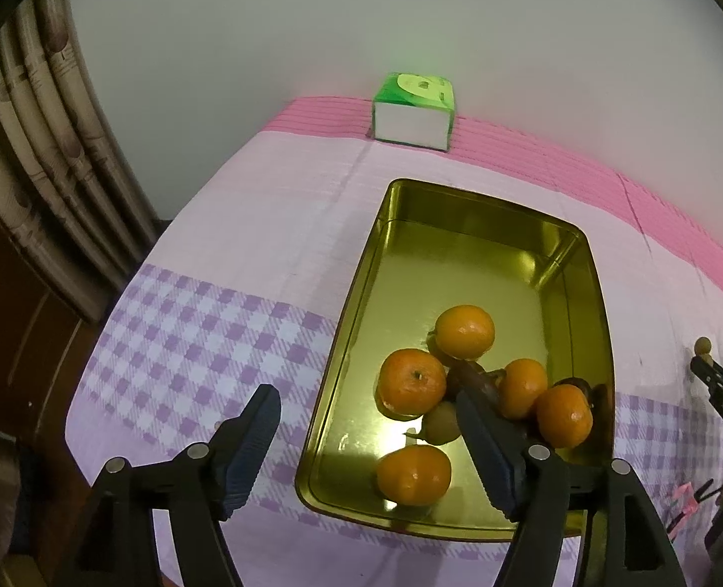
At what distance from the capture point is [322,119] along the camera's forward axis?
15.46 inches

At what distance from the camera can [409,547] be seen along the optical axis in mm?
133

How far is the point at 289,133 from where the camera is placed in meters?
0.371

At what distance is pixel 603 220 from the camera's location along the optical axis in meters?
0.292

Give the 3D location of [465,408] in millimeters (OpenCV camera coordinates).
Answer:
(38, 42, 103)

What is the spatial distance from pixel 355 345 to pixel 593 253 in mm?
268

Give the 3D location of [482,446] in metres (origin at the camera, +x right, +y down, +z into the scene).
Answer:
(0.038, 0.047, 0.083)

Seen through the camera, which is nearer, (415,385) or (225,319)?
(415,385)

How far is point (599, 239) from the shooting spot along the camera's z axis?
272 millimetres

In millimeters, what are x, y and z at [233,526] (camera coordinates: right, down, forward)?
(-79, 140, 138)

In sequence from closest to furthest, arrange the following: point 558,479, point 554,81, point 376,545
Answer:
point 558,479 < point 376,545 < point 554,81

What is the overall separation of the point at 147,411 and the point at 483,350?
0.239 meters

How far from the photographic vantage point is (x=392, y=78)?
347 millimetres

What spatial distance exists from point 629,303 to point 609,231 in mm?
107

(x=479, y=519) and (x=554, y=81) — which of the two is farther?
(x=554, y=81)

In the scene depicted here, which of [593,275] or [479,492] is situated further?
[593,275]

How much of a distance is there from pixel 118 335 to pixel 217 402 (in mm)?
124

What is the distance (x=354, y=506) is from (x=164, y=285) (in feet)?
0.755

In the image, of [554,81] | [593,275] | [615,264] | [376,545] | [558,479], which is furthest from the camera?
[554,81]

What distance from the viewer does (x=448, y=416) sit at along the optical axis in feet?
0.525

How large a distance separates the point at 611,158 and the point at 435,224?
39.1 cm

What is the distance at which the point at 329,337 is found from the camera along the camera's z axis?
0.684 feet

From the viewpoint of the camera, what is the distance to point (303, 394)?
0.187 m
